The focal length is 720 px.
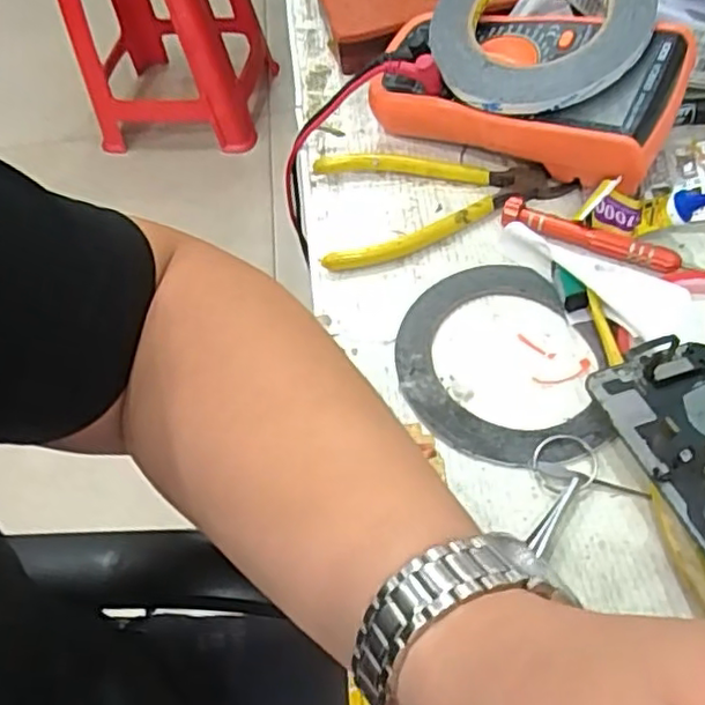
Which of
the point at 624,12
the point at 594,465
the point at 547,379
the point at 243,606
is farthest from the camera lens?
the point at 243,606

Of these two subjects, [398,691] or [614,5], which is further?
[614,5]

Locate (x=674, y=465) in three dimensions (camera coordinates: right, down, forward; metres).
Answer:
(0.128, 0.045, 0.274)

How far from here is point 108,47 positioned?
1.980 metres

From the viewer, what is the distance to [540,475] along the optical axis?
1.018 feet

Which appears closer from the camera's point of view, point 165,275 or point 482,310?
point 165,275

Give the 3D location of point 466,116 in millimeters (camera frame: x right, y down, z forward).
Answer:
(67, -137, 411)

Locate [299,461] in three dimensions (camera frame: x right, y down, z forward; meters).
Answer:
(-0.017, 0.037, 0.244)

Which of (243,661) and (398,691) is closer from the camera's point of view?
(398,691)

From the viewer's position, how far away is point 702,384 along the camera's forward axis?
309mm

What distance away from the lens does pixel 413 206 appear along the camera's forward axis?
1.411ft

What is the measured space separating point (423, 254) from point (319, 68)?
208 mm

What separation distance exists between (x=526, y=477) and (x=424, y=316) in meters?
0.104

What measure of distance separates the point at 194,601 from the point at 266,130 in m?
1.726

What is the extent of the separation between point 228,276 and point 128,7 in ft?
5.997

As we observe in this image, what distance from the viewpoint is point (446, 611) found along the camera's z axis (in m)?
0.184

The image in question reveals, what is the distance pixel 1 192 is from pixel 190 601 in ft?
0.802

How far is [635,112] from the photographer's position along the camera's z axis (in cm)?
36.8

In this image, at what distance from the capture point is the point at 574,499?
30.3 centimetres

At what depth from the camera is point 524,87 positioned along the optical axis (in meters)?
0.385

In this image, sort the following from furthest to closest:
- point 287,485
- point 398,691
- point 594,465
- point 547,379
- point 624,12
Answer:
point 624,12 → point 547,379 → point 594,465 → point 287,485 → point 398,691

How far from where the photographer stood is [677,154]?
40.7cm

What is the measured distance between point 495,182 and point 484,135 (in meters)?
0.027
